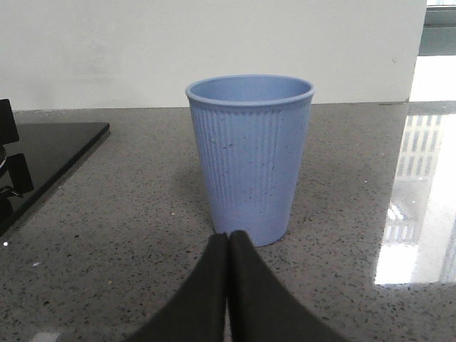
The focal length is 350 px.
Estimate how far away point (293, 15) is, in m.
0.499
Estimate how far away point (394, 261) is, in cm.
22.6
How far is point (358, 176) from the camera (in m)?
0.335
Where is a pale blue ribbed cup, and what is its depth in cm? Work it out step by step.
Position in the image: (249, 157)
Endpoints: (197, 148), (299, 166)
Size in the image = sqrt((299 - 197)^2 + (166 - 148)^2) = 104 px
True size: about 6.6 cm
Depth = focal length * true size / size in the image = 350 * 6.6 / 104 = 22.2 cm
